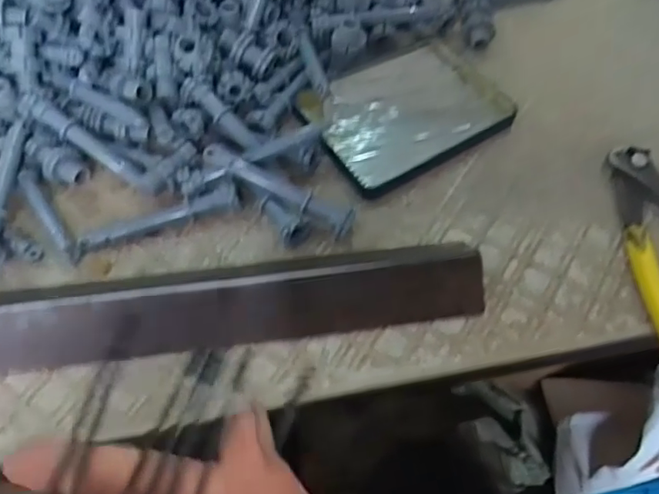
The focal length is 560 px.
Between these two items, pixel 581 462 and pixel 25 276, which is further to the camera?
pixel 581 462

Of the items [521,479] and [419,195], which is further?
[521,479]

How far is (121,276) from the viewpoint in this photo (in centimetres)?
32.5

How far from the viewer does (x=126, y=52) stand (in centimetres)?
36.0

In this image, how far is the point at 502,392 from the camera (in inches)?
32.43

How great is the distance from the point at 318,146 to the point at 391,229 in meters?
0.075

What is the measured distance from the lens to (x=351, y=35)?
0.389m

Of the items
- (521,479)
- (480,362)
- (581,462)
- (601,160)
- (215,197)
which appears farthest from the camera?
(521,479)

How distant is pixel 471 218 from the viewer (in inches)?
13.69

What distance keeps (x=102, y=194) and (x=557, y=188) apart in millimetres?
290

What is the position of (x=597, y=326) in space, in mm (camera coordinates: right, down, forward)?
(149, 44, 313)

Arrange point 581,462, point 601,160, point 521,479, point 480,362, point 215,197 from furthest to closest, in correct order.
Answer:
point 521,479, point 581,462, point 601,160, point 215,197, point 480,362

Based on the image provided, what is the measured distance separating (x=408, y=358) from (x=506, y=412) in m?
0.626

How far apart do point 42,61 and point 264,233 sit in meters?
0.185

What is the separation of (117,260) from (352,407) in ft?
2.164

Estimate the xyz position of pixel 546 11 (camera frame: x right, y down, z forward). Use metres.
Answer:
(0.172, -0.187, 0.445)

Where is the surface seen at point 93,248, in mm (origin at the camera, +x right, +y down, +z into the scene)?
(-138, 1, 327)

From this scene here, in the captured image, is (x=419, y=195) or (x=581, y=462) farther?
(x=581, y=462)

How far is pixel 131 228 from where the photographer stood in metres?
0.331

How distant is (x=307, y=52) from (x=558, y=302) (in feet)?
0.768

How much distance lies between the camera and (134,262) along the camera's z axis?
1.082ft

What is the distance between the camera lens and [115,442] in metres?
0.207

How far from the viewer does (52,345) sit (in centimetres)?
29.1
